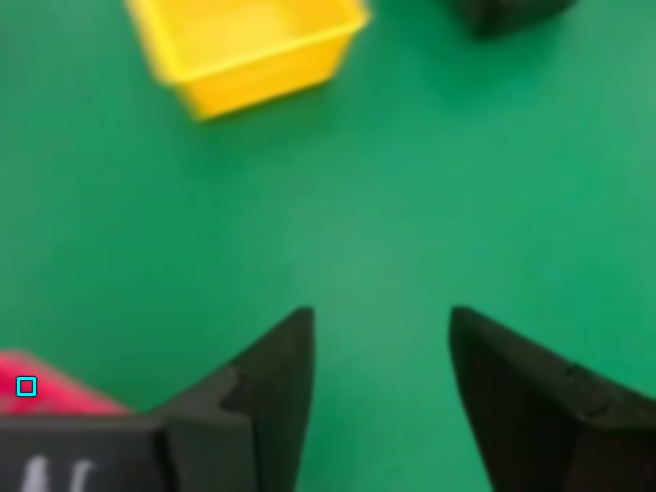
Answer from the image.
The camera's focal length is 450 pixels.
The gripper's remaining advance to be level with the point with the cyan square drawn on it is 4.4 cm.
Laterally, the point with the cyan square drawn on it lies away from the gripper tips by 13.1 cm to the left.
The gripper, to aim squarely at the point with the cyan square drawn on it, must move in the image down.
